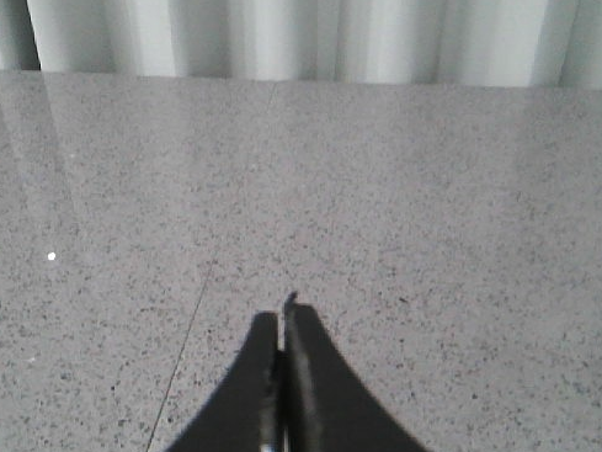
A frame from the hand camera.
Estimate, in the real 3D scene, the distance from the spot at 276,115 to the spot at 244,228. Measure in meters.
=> 0.209m.
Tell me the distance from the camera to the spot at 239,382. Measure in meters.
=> 0.088m.
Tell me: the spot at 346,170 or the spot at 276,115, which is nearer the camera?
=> The spot at 346,170.
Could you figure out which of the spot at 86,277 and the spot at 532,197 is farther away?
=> The spot at 532,197.
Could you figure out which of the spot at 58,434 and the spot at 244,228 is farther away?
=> The spot at 244,228.
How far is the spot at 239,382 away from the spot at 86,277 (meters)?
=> 0.324m.
